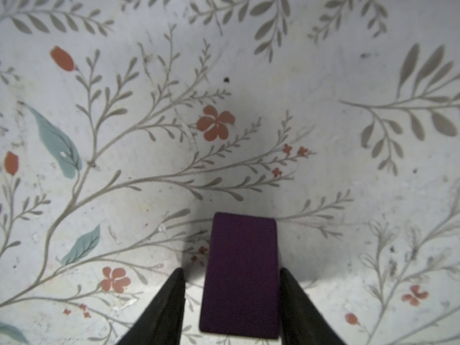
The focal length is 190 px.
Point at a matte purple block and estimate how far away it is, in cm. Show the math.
Pixel: (240, 302)
Endpoints: (206, 271), (278, 279)
Size in pixels = √((278 − 206)² + (279 − 271)²) = 72 px
True size ≈ 2.9 cm
Depth = focal length × true size ÷ size in pixels = 190 × 2.9 ÷ 72 = 7.7 cm
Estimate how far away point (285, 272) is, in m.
0.088
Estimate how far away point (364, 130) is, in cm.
8.0
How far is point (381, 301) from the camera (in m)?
0.099
